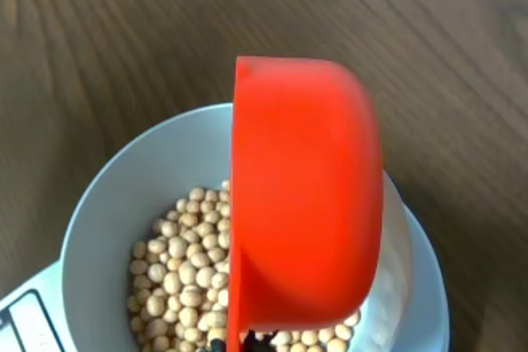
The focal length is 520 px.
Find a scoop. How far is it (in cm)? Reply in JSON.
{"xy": [304, 127], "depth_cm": 9.5}
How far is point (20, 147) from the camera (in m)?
0.323
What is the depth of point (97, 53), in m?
0.346
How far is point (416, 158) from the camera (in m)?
0.269
